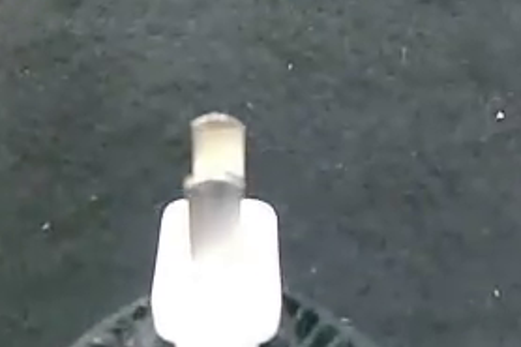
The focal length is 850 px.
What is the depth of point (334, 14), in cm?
20.9
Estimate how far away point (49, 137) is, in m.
0.190
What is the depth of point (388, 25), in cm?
21.1
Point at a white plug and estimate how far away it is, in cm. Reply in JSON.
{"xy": [216, 286], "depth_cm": 11.5}
